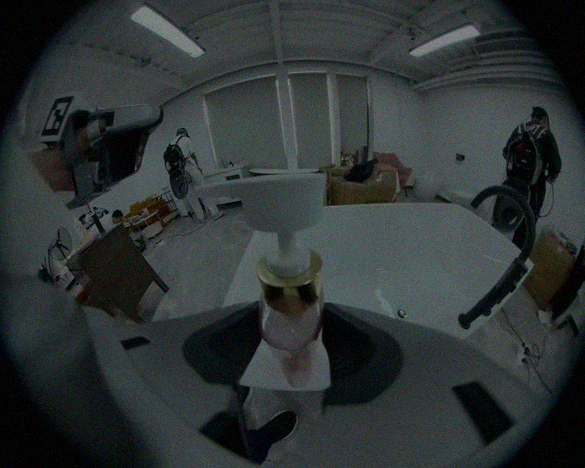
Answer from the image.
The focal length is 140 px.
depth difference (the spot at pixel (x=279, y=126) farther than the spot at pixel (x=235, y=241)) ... 0.68 m
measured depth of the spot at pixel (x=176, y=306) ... 0.94 m
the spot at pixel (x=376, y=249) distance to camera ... 0.72 m
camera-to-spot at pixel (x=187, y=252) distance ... 1.63 m
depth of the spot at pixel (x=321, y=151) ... 2.75 m
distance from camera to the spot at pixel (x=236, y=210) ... 2.71 m
